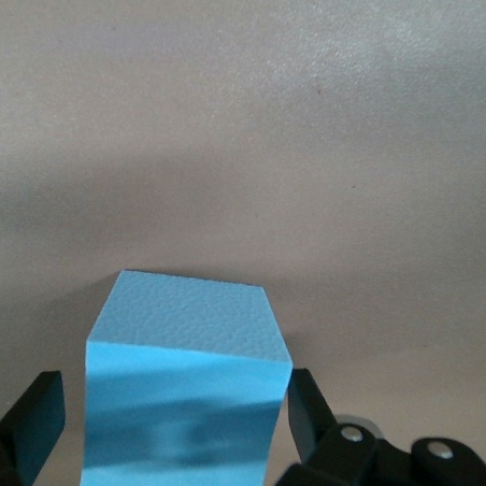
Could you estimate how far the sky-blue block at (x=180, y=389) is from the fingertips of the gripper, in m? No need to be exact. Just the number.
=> 0.04
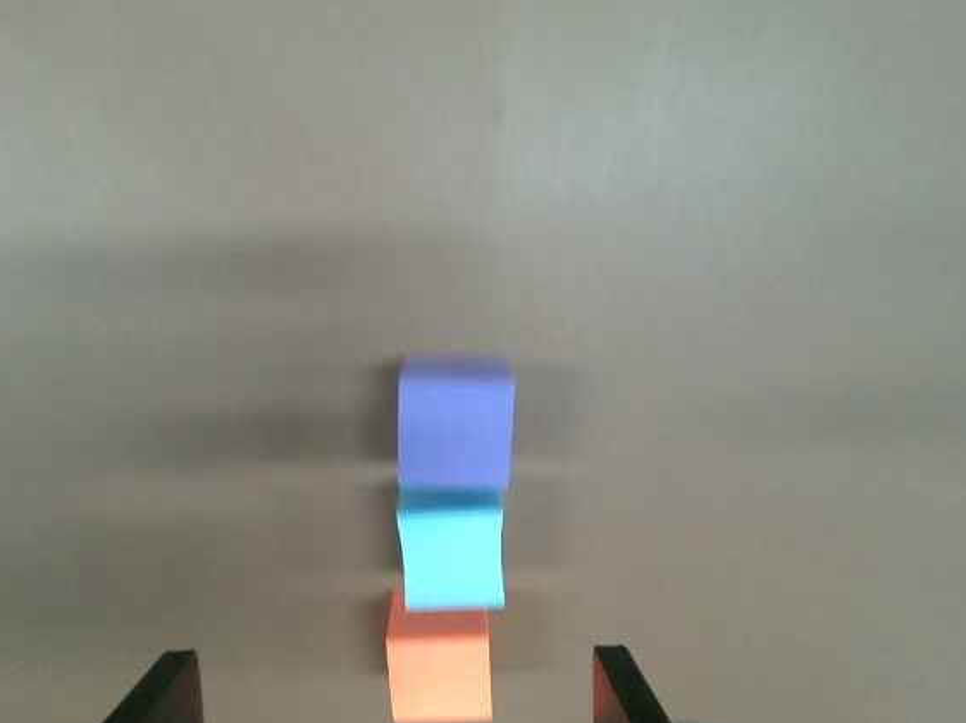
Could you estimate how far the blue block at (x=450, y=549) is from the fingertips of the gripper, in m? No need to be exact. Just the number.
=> 0.21
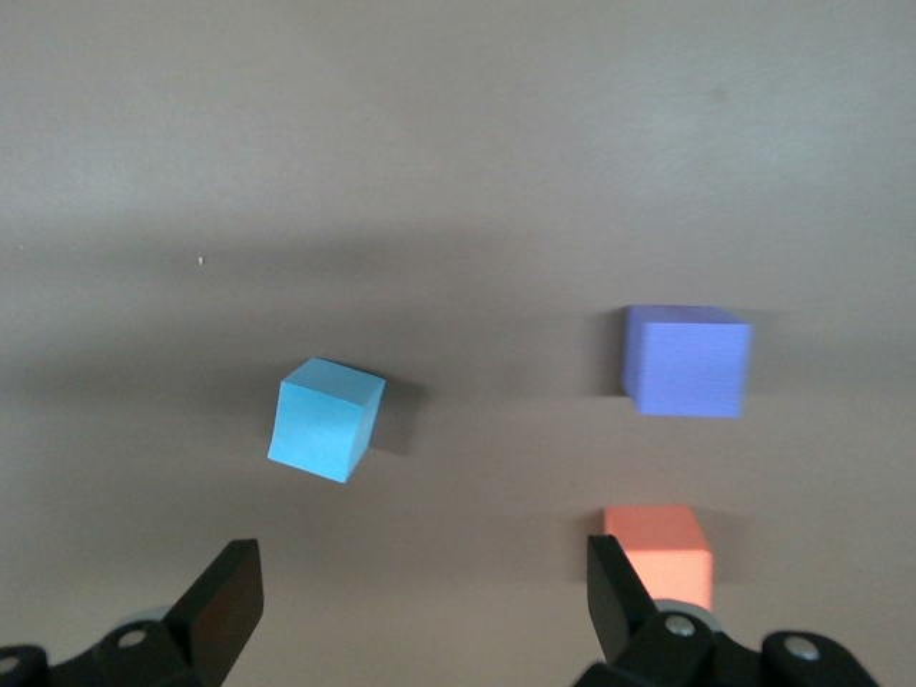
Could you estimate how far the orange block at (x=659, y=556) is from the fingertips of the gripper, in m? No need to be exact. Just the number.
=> 0.27
